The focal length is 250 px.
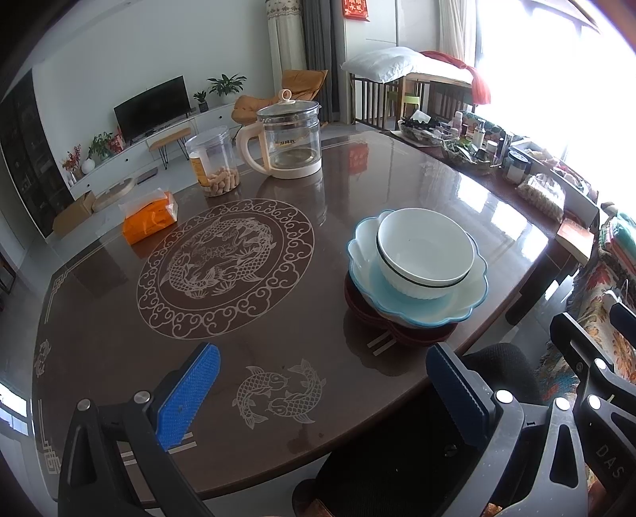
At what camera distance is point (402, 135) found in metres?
0.927

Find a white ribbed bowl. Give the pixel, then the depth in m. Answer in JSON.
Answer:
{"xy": [425, 253], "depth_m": 0.279}

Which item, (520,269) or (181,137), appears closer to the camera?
(520,269)

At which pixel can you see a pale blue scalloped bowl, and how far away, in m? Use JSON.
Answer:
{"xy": [417, 306], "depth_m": 0.248}

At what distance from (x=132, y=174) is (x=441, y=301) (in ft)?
10.125

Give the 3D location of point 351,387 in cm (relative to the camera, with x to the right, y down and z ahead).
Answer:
(3.5, 13.4, 26.7)

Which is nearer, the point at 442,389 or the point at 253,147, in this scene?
the point at 442,389

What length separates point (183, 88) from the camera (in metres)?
1.790

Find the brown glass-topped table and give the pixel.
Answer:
(278, 326)

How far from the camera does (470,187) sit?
0.537 metres

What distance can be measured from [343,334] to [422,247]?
149 millimetres

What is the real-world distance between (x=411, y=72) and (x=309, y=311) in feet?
6.980

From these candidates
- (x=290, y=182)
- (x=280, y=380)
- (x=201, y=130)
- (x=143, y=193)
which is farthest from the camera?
(x=201, y=130)

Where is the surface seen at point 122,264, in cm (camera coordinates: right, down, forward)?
(-46.5, -2.2, 43.2)

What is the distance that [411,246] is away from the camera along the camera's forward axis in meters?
0.284

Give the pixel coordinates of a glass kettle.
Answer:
[288,139]

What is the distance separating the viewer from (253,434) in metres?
0.233

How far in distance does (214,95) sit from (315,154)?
2570mm

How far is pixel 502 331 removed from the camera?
2.594 feet

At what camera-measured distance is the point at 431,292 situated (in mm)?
233

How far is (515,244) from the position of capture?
397 mm

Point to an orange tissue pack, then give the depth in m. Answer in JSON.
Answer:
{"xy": [149, 217], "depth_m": 0.462}
